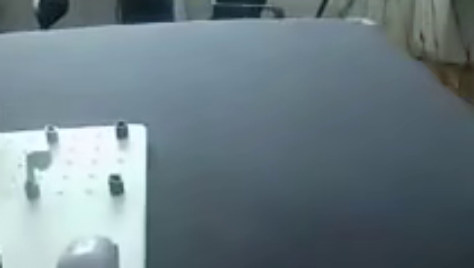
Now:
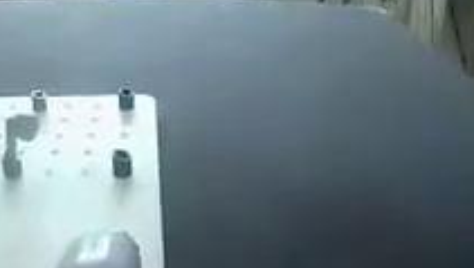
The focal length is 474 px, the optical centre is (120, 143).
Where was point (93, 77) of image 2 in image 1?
[98, 107]
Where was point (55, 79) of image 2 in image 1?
[65, 112]
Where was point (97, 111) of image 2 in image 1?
[99, 140]
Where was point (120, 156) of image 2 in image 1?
[114, 179]
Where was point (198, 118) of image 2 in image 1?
[188, 142]
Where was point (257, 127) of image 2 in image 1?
[231, 147]
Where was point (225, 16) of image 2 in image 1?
[216, 41]
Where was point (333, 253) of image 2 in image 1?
[280, 248]
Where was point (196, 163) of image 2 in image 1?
[178, 180]
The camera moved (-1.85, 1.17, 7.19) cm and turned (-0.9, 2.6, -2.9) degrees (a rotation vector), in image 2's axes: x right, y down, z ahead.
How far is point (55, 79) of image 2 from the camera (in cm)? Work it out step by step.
Match in image 1: (65, 112)
Lens distortion: small
Corrected for the turn = (65, 112) rotated by (0.9, -2.6, 2.9) degrees = (45, 101)
Shift in y = 101 - 79 = 22 px
Pixels from centre = 101 - 143 = -42 px
Depth = (focal length * move down - pixels from centre * move ahead) / shift = (474 * 1.17 - (-42) * 7.19) / 22 = (554.58 - (-301.98)) / 22 = 856.56 / 22 = 38.9 cm
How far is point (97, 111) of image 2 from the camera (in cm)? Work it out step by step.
Match in image 1: (99, 140)
Lens distortion: small
Corrected for the turn = (99, 140) rotated by (0.9, -2.6, 2.9) degrees = (78, 131)
Shift in y = 131 - 111 = 20 px
Pixels from centre = 131 - 143 = -12 px
Depth = (focal length * move down - pixels from centre * move ahead) / shift = (474 * 1.17 - (-12) * 7.19) / 20 = (554.58 - (-86.28)) / 20 = 640.86 / 20 = 32.0 cm
